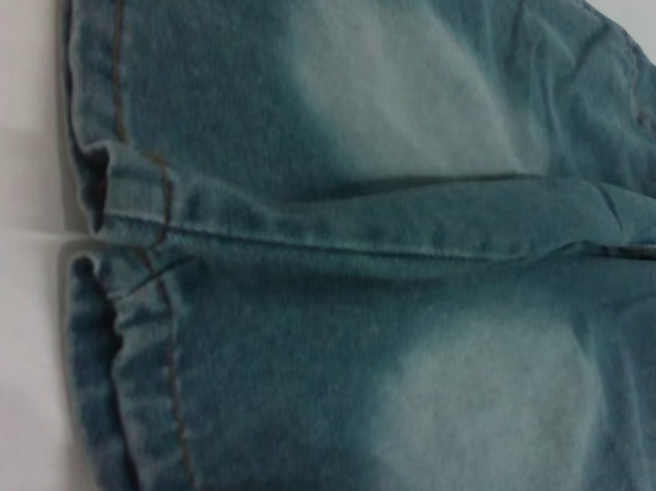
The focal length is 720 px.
As for the spot at pixel 478,164 and the spot at pixel 131,318, the farther away is the spot at pixel 478,164.
The estimated depth of the spot at pixel 618,465 from the camera is 35.2 centimeters.
The camera's distance to the spot at pixel 13,333 comes out to 17.5 centimeters.
The range from the camera to the spot at pixel 67,113 is 19.3 centimeters.
The actual distance between the spot at pixel 478,164 and the spot at pixel 115,249 is close to 18.7 centimeters.
Along the camera's viewing axis, the spot at pixel 115,249 is 18.4 centimeters out.
The distance between the lens and the spot at pixel 586,358 is 35.3 centimeters.
